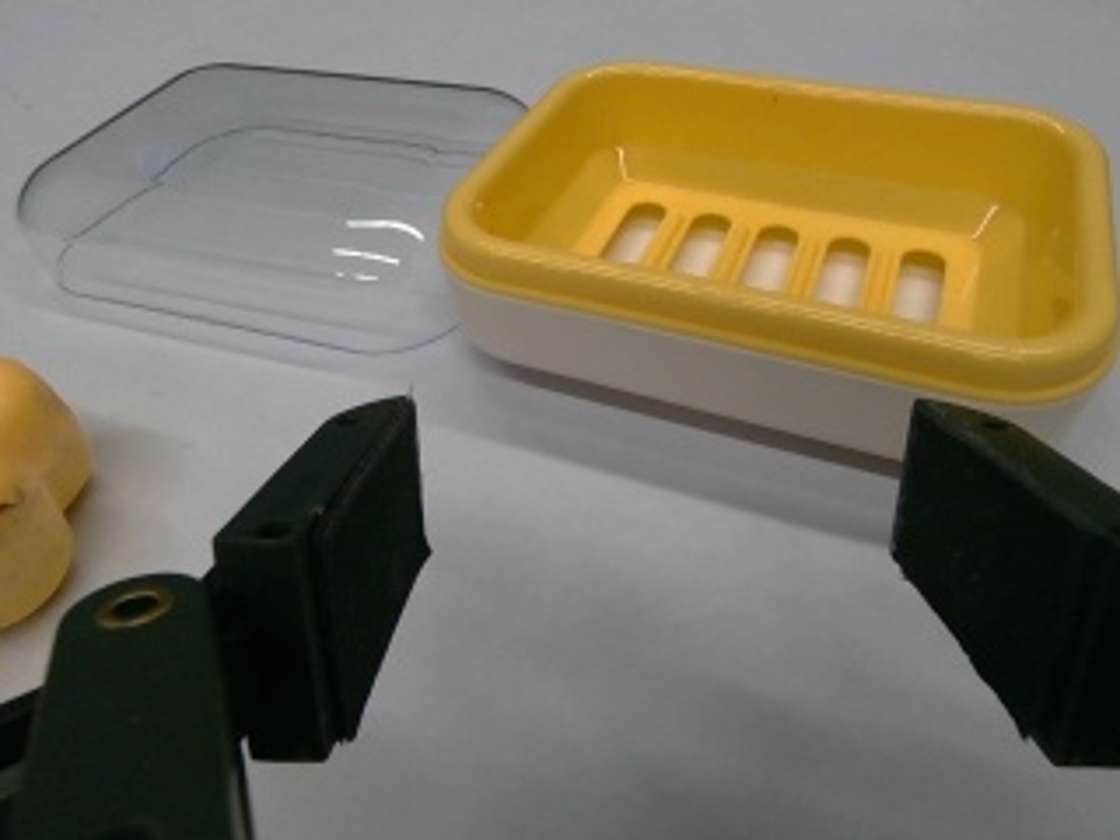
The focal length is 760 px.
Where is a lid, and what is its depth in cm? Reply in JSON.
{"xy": [236, 211], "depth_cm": 23.0}
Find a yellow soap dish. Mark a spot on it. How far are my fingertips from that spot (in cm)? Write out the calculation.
Where the fingertips would meet: pixel (653, 464), depth ≈ 11.2 cm
Yellow soap dish: pixel (782, 253), depth ≈ 19.0 cm
Ahead = object depth - fingertip depth = 19.0 - 11.2 = 7.8 cm
Right of the fingertips ≈ 3.8 cm
Down from the fingertips ≈ -4.8 cm
Distance = sqrt(ahead^2 + right^2 + down^2) = sqrt(7.8^2 + 3.8^2 + (-4.8)^2) = 9.9 cm
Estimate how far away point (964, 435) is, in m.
0.09
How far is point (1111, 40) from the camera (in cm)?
27.9
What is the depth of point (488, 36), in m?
0.31
